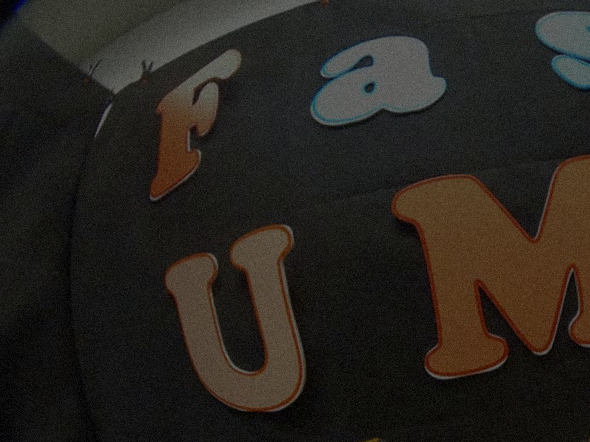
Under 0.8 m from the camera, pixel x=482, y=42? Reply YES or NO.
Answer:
YES
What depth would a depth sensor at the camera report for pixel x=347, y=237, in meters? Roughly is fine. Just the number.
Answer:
0.58
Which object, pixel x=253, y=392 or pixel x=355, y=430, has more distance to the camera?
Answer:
pixel x=253, y=392
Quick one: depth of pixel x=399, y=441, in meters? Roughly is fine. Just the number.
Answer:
0.48
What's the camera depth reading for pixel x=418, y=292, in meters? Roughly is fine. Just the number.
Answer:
0.51
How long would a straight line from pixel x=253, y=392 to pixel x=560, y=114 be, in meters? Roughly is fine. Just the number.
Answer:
0.72
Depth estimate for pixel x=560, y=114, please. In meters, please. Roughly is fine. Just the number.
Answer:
0.47
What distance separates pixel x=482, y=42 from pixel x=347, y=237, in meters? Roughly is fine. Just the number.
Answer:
0.46
